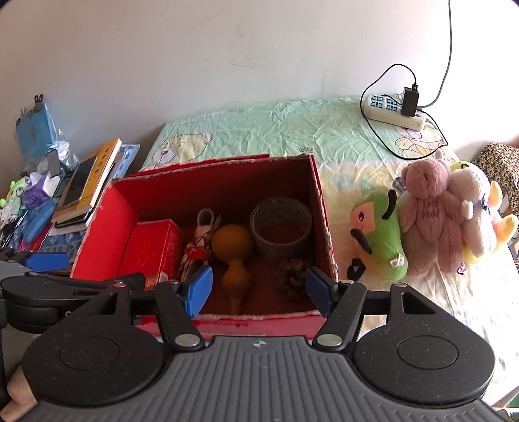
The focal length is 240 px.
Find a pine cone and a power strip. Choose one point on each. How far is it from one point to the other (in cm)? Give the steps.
Pine cone: pixel (292, 279), depth ≈ 28.4 cm
Power strip: pixel (393, 112), depth ≈ 50.6 cm
Offset in the image plane ≈ 44.5 cm
Depth offset = 50.6 - 28.4 = 22.2 cm
Distance = √(offset in the image plane² + depth offset²) = √(44.5² + 22.2²) = 49.7 cm
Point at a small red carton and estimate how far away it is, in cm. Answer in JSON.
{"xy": [152, 250], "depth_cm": 31.8}
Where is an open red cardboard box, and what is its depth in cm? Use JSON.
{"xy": [107, 221], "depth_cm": 29.9}
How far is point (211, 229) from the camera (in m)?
0.338
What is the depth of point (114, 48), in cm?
46.9
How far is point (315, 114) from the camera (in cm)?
58.6
